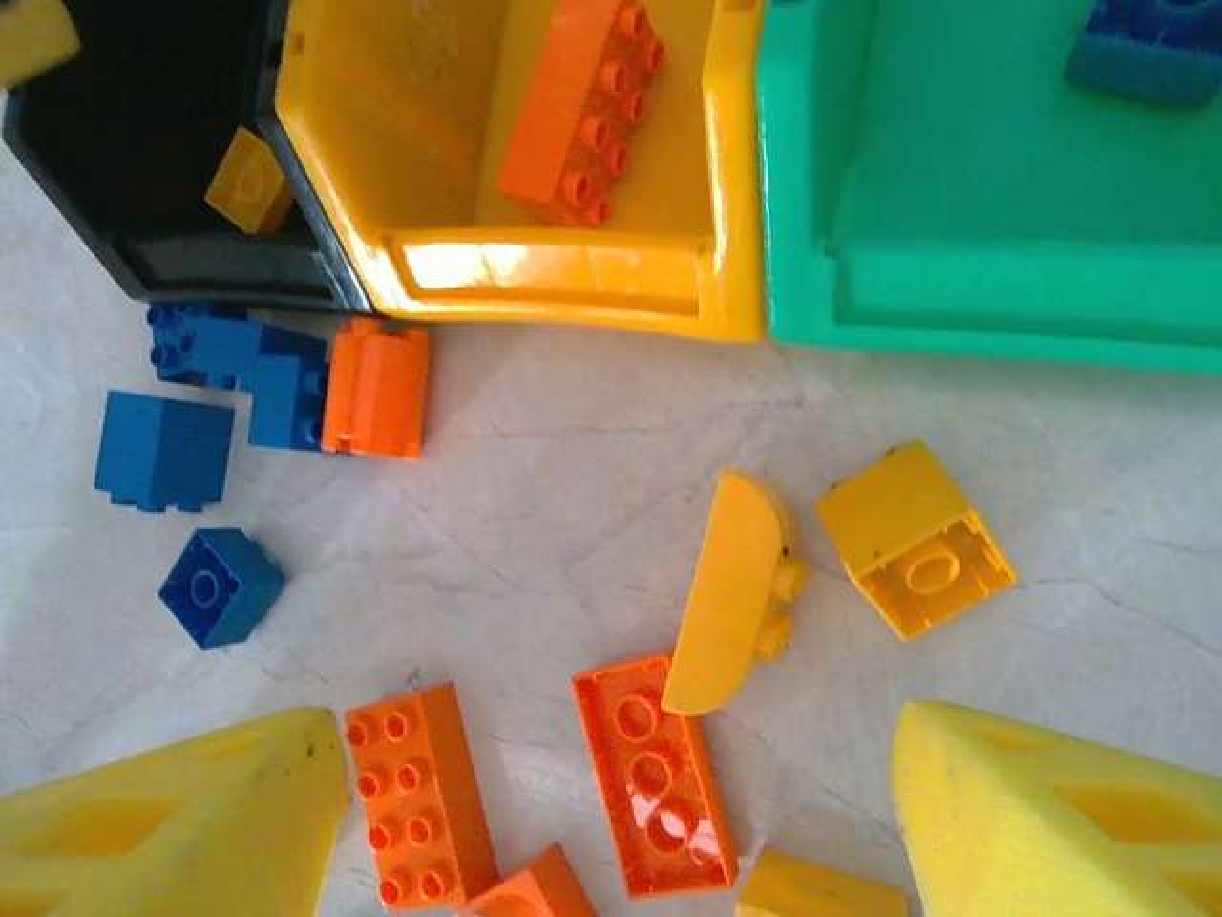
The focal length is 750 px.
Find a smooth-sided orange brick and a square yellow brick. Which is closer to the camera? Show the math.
Smooth-sided orange brick: pixel (430, 841), depth ≈ 22.7 cm
Square yellow brick: pixel (913, 545), depth ≈ 17.1 cm
Depths: 17.1 < 22.7
Answer: square yellow brick
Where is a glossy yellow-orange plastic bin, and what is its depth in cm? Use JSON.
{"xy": [401, 94], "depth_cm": 21.3}
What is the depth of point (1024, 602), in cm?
18.8
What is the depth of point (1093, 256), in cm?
14.9
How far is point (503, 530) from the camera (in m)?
0.248
